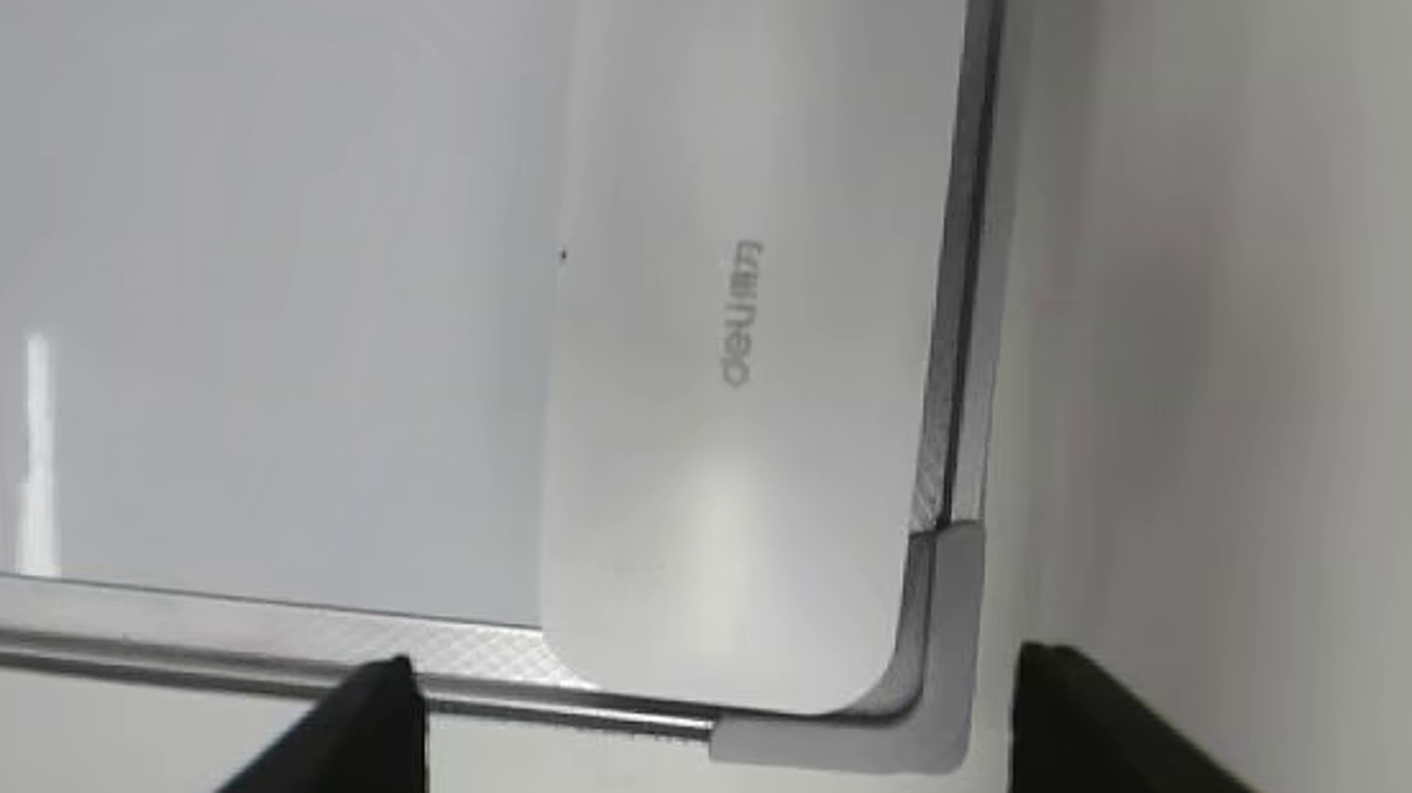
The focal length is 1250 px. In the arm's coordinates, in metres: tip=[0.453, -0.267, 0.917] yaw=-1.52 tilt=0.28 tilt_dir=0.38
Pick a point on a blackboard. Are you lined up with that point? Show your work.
Blackboard: pixel (234, 269)
Spot straight below the gripper: (751, 537)
Error right in the image ≈ -0.100 m
Error up in the image ≈ 0.045 m
Image right, in the arm's axes = (cos(yaw), sin(yaw)) = (cos(-1.52), sin(-1.52)) = (0.051, -0.999)
Image up, in the arm's axes = (-sin(yaw), cos(yaw)) = (0.999, 0.051)
Move = error right × image right + error up × image up = -0.100 × (0.051, -0.999) + 0.045 × (0.999, 0.051) = (0.040, 0.102) m
New position = tip + move = (0.453, -0.267) + (0.040, 0.102) = (0.493, -0.165) m
Distance to move = √(0.040² + 0.102²) = 0.110 m
Lined up (within 0.02 m)? 0.110 ≥ 0.02, so no
